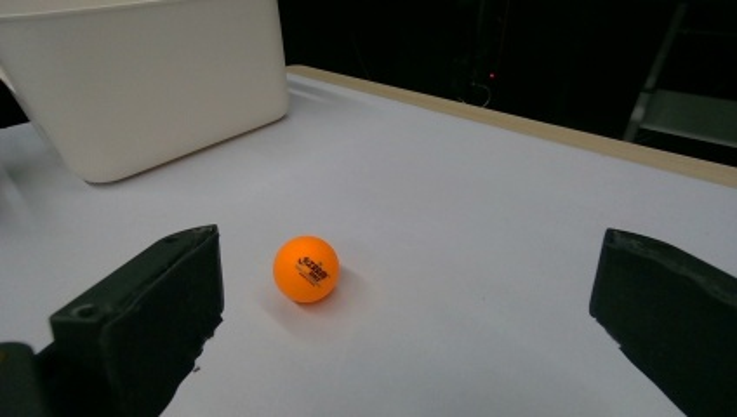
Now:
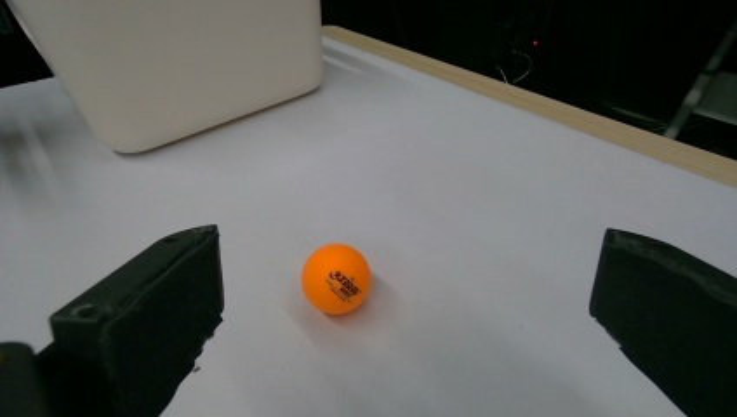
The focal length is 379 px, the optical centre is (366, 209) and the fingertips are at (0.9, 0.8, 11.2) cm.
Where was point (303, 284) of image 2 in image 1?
[274, 273]
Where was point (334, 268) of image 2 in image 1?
[303, 255]
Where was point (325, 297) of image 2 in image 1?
[295, 283]
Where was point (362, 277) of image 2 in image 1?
[330, 263]
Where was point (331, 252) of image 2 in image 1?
[300, 242]
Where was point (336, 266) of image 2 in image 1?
[305, 253]
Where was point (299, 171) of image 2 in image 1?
[270, 186]
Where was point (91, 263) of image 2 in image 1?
[66, 280]
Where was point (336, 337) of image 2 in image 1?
[308, 324]
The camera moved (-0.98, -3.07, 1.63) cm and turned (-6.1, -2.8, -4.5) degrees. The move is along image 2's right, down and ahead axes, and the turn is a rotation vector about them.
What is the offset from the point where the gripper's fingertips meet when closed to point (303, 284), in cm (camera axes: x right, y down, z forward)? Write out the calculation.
Match in image 1: (274, 273)
Lens distortion: small
Without the rotation = (274, 273) rotated by (6.1, 2.8, 4.5) degrees = (291, 225)
Shift in y = 225 - 284 = -59 px
Pixels from centre = 225 - 209 = 16 px
Depth = (focal length · move down - pixels from centre · move ahead) / shift = (379 · (-3.07) - 16 · 1.63) / (-59) = (-1163.53 - 26.08) / (-59) = -1189.61 / (-59) = 20.2 cm
Right of the camera = (x - centre x) · depth / focal length = (303 - 366) · 20.2 / 379 = -3.4 cm
Down from the camera = (y - centre y) · depth / focal length = (284 - 209) · 20.2 / 379 = 4.0 cm
From the fingertips = (right, down, depth) - fingertips = (-3.4, 4.0, 20.2) - (0.9, 0.8, 11.2) = (-4.3, 3.2, 9.0) cm
Is that point where the fingertips would close? no
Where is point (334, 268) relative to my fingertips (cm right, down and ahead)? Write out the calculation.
Match in image 1: (303, 255)
Lens distortion: small
Without the rotation = (303, 255) rotated by (6.1, 2.8, 4.5) degrees = (320, 210)
Shift in y = 210 - 268 = -58 px
Pixels from centre = 210 - 209 = 1 px
Depth = (focal length · move down - pixels from centre · move ahead) / shift = (379 · (-3.07) - 1 · 1.63) / (-58) = (-1163.53 - 1.63) / (-58) = -1165.16 / (-58) = 20.1 cm
Right of the camera = (x - centre x) · depth / focal length = (334 - 366) · 20.1 / 379 = -1.7 cm
Down from the camera = (y - centre y) · depth / focal length = (268 - 209) · 20.1 / 379 = 3.1 cm
From the fingertips = (right, down, depth) - fingertips = (-1.7, 3.1, 20.1) - (0.9, 0.8, 11.2) = (-2.6, 2.3, 8.9) cm
Is that point where the fingertips would close? no
